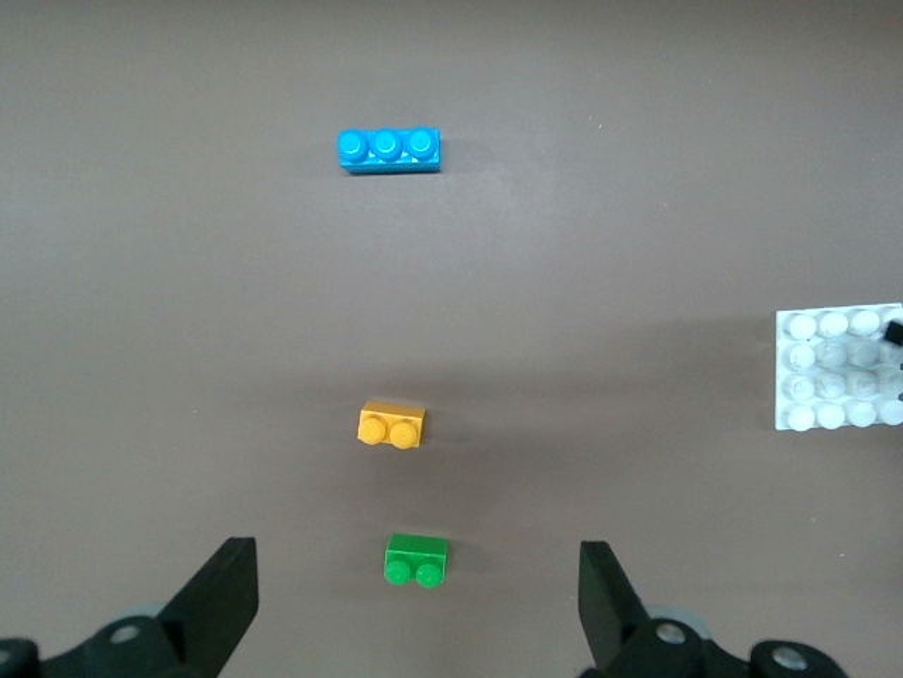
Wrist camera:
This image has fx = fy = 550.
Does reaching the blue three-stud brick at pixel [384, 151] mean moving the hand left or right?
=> Left
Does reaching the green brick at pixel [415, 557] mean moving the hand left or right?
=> Left
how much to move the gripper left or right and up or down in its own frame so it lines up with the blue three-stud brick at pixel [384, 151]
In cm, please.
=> Left: 5.6 cm and up: 21.0 cm
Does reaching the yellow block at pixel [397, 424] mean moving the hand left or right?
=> Left
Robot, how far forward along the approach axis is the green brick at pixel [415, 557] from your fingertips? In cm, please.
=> 38.8 cm
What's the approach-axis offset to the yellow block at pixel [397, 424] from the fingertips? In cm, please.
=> 37.1 cm
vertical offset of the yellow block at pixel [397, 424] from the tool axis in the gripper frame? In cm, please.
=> Down: 4.8 cm
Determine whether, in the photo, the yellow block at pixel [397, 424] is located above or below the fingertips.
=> Above
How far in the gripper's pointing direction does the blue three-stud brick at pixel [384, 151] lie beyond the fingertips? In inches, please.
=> 14.2 in
